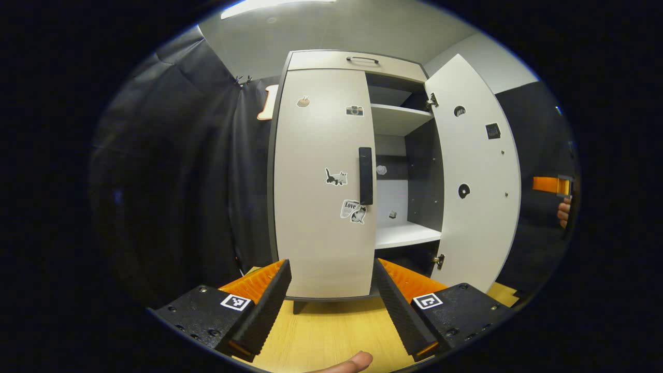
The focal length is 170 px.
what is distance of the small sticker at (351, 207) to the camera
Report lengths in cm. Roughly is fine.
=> 38 centimeters, roughly.
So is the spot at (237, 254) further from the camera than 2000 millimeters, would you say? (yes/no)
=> No
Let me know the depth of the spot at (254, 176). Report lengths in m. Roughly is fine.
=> That's 0.78 meters.
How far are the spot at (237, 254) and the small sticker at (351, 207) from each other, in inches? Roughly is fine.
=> Roughly 32 inches.
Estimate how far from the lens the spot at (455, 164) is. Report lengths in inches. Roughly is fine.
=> The camera is 14 inches from the spot at (455, 164).
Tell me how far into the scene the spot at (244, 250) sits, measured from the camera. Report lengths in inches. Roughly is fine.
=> Looks like 31 inches.
